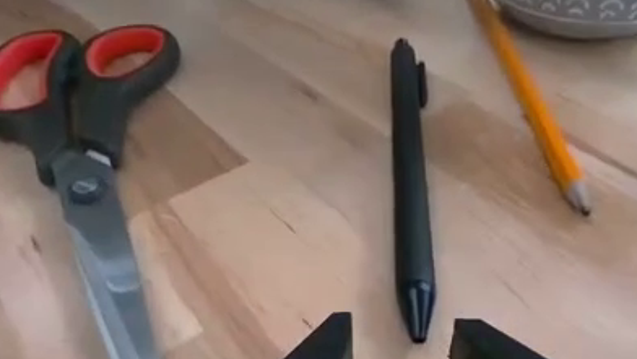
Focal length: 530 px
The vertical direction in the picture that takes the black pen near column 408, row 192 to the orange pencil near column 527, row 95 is up.
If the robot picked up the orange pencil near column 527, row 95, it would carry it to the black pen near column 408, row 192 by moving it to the left in the frame.
